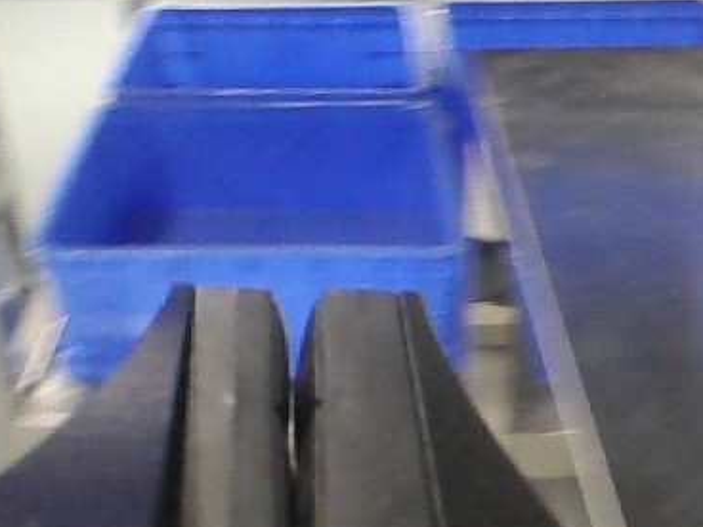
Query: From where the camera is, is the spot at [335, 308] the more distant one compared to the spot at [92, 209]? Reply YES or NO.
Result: NO.
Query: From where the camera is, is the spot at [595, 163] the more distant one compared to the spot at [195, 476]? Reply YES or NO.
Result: YES.
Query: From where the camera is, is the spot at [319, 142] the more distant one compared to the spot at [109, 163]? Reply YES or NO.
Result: NO.
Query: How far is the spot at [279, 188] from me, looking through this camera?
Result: Around 1019 mm.
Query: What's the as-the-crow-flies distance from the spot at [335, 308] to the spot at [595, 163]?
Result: Around 453 mm.
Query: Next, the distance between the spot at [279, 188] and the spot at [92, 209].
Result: Around 212 mm.
